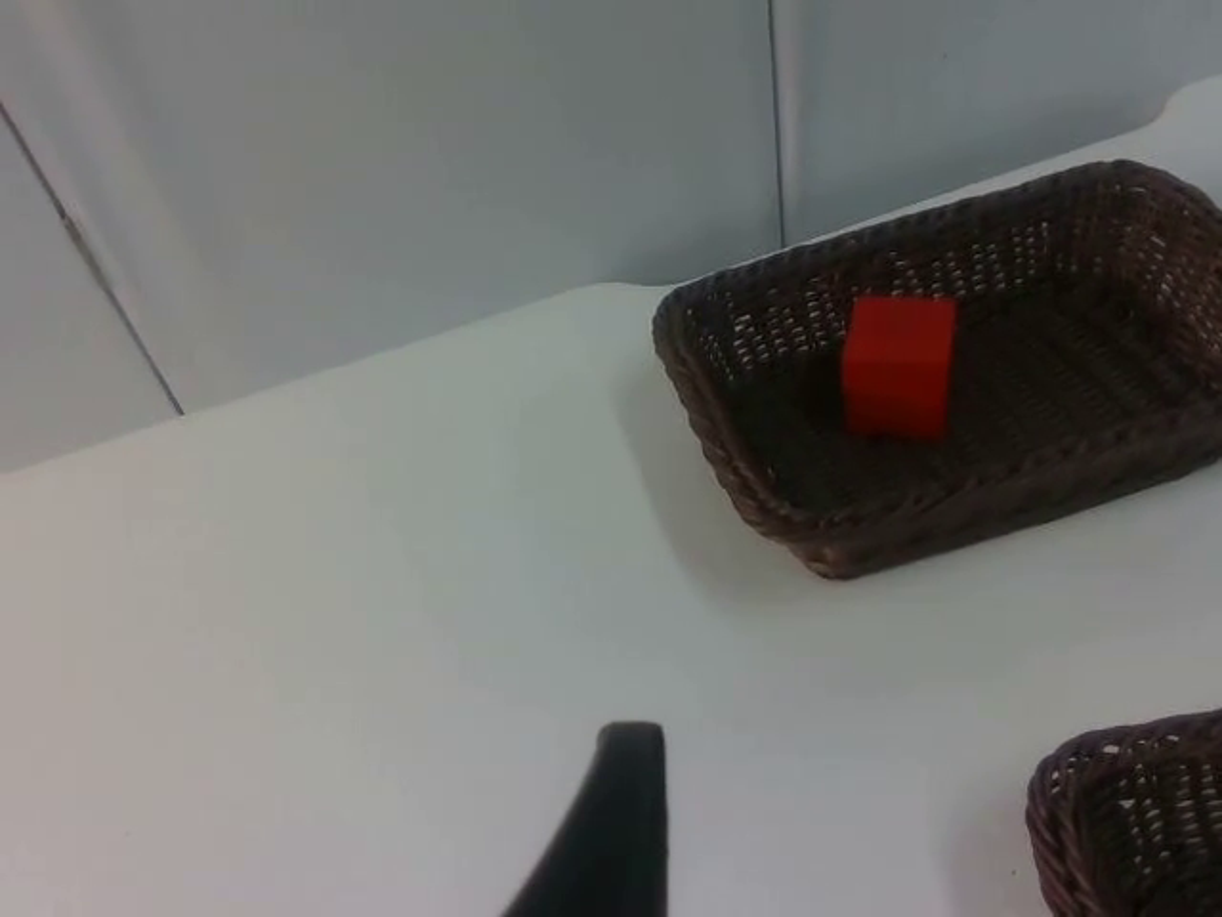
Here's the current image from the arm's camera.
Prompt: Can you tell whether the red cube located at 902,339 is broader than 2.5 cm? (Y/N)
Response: Y

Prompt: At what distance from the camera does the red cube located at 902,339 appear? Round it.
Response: 56 cm

